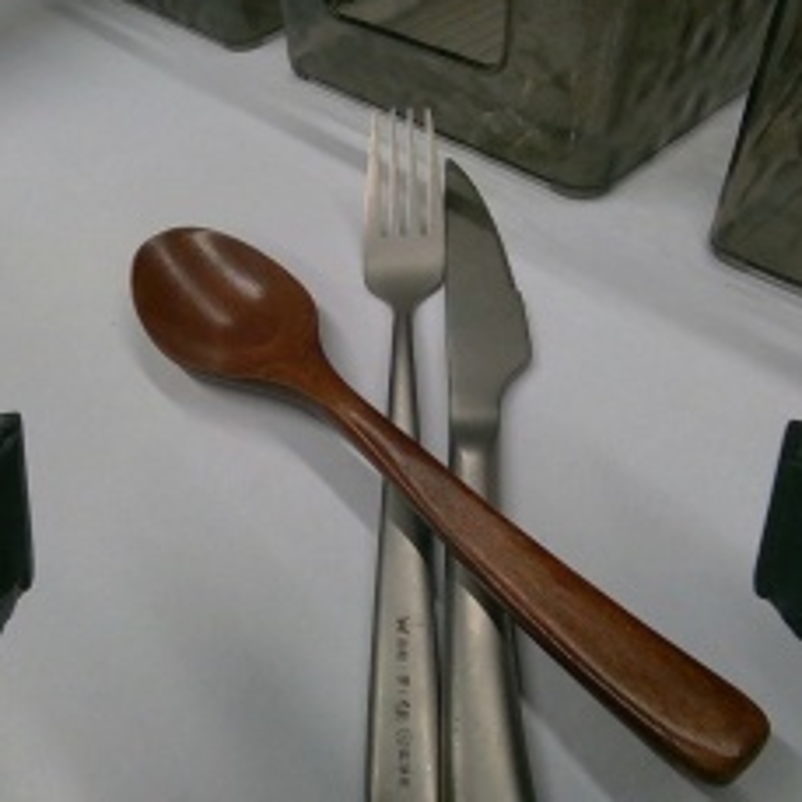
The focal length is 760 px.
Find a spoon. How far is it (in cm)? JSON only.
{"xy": [229, 320], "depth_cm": 18.9}
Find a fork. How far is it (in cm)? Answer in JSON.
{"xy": [404, 194], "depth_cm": 24.3}
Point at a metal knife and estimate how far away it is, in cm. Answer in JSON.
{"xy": [499, 758], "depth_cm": 12.6}
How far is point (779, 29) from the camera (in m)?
0.167
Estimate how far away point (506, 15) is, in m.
0.214
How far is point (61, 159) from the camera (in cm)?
29.0
